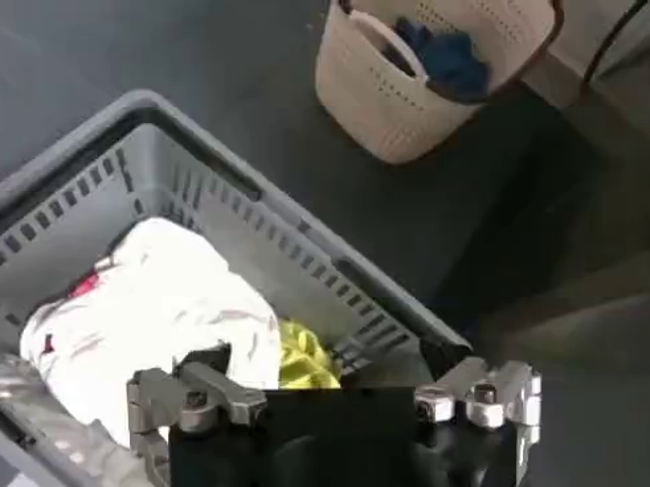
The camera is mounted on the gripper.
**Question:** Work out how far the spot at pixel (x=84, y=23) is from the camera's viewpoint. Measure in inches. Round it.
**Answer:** 28 in

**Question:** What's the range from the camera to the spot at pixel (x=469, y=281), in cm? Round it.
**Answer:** 73 cm

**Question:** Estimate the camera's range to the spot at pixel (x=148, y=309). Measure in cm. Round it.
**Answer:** 49 cm

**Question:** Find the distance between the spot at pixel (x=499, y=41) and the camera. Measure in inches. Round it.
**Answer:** 32 in

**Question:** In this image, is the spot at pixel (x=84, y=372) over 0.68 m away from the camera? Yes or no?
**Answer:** no

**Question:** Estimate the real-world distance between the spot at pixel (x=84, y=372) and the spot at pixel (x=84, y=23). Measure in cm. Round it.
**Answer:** 61 cm

